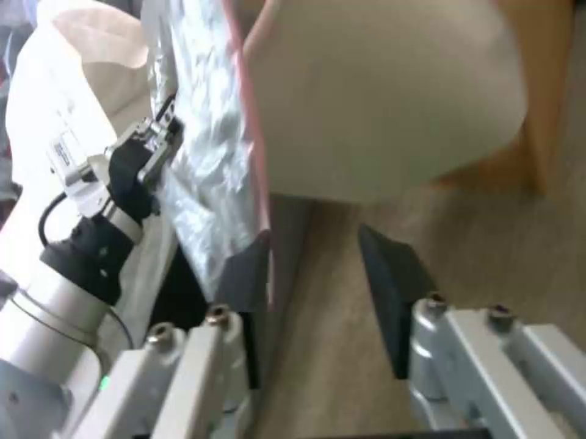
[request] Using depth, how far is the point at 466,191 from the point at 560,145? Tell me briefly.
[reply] The point at 560,145 lies at a distance from the point at 466,191 of about 152 mm.
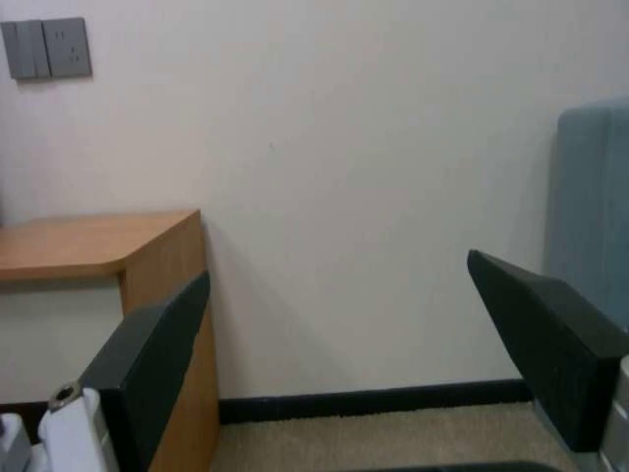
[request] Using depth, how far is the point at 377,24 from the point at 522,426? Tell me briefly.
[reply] The point at 522,426 lies at a distance from the point at 377,24 of about 814 mm.
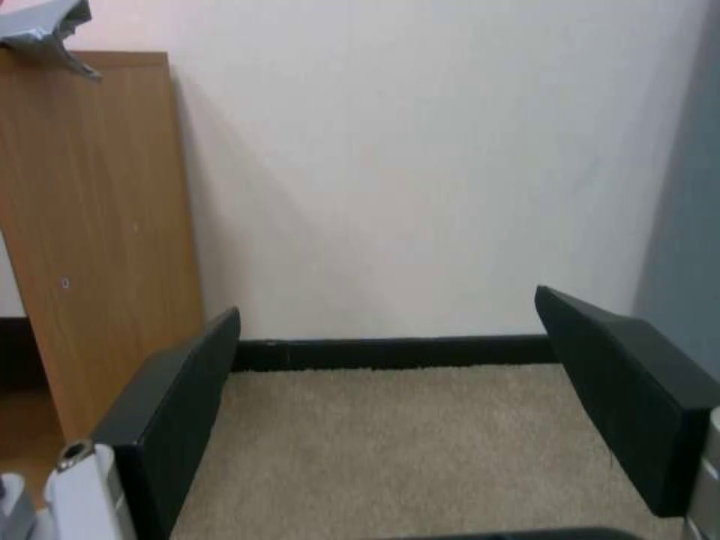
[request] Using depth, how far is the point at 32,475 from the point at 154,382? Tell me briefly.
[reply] The point at 154,382 lies at a distance from the point at 32,475 of about 560 mm.
